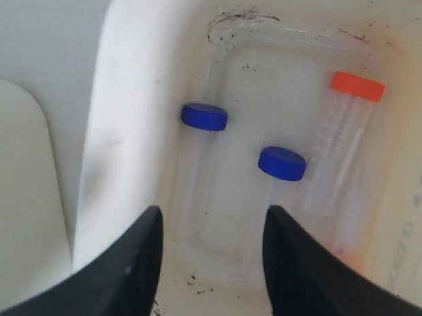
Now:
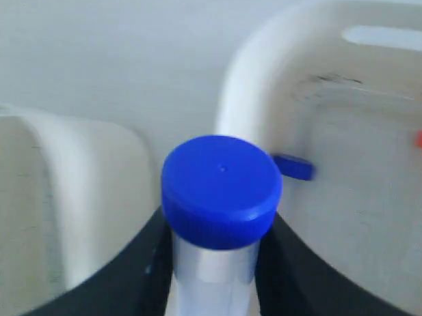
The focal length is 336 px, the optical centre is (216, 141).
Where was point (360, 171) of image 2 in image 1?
[276, 116]
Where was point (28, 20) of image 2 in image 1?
out of view
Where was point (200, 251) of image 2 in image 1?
moved
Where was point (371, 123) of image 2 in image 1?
[287, 65]
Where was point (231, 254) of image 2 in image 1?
moved
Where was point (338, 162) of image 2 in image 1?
[255, 108]
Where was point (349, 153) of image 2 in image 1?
[266, 98]
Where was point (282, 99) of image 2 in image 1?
[194, 40]
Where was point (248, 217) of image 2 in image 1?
moved
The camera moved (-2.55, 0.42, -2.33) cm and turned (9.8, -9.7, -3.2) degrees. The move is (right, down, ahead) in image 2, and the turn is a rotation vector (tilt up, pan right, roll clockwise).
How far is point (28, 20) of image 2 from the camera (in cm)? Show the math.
Same point in image 1: out of view, so can't triangulate
Depth by eye ~ 35.6 cm
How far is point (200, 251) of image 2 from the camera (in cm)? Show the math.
Same point in image 1: it moved, so can't triangulate
Depth by eye ~ 8.6 cm
